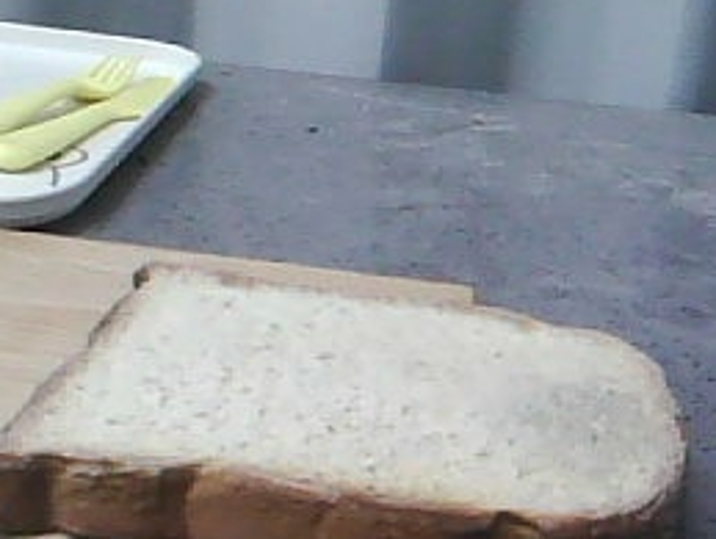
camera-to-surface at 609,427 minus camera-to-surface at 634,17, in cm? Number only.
-45.0
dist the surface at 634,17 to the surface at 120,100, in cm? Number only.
29.0
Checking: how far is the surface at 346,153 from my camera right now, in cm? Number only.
60.0
